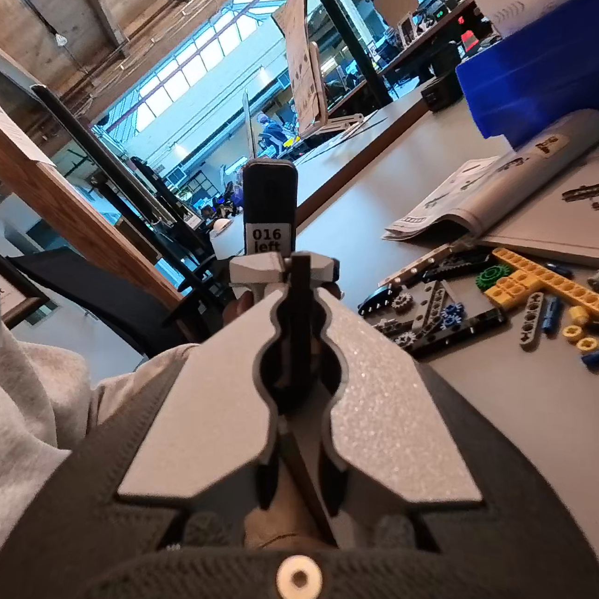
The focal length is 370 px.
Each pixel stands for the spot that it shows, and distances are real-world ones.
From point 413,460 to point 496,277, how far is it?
205mm

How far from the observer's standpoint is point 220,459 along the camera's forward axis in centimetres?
6.8

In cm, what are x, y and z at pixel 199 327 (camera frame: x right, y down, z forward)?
(-29.9, 8.9, 111.9)

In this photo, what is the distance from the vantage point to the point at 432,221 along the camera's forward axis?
35.1cm

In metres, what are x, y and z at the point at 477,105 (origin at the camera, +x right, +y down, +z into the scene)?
(0.167, -0.181, 0.361)

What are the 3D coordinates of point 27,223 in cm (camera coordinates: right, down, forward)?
(-361.7, -98.5, 507.7)

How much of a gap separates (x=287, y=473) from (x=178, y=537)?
22.2 cm

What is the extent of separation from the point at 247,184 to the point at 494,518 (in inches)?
11.49

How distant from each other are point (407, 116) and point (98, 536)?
3.170 ft

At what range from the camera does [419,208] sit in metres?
0.433

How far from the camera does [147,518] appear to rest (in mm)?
59

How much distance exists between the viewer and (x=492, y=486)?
6.4 cm

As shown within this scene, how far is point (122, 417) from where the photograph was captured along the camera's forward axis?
0.255ft

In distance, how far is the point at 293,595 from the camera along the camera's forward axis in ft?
0.161

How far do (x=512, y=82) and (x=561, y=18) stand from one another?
0.064m

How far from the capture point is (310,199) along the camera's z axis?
855 millimetres

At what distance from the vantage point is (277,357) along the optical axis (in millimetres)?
105

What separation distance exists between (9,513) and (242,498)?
0.692ft
